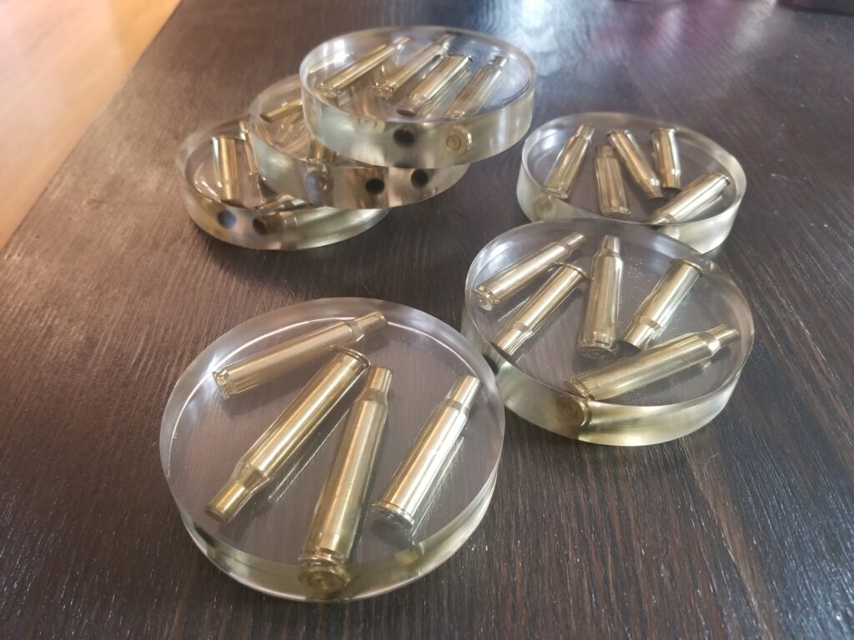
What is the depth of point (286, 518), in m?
0.18
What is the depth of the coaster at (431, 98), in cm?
27.3
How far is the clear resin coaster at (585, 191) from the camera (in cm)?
29.6
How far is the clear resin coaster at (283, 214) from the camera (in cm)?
29.7
